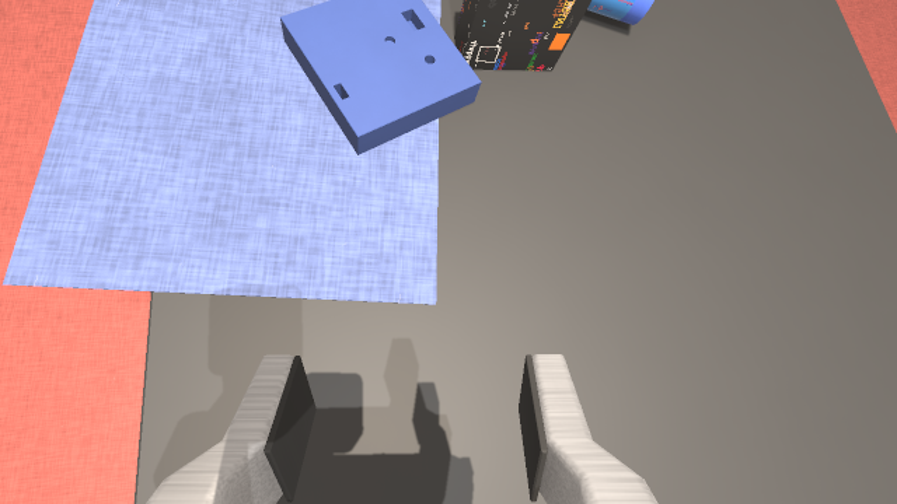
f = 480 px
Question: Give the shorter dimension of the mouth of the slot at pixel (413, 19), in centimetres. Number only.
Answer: 1

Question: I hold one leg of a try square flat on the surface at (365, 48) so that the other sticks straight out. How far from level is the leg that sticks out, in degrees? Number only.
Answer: 90

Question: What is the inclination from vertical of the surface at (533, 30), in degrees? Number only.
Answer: 0

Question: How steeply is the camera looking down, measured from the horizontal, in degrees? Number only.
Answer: 69

